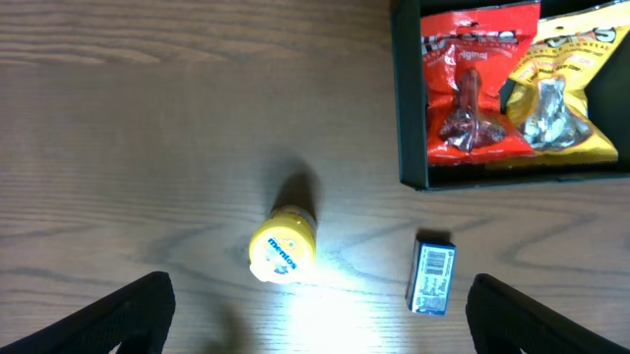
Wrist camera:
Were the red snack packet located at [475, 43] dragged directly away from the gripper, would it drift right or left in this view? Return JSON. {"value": "right"}
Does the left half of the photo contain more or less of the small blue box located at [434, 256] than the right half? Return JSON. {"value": "less"}
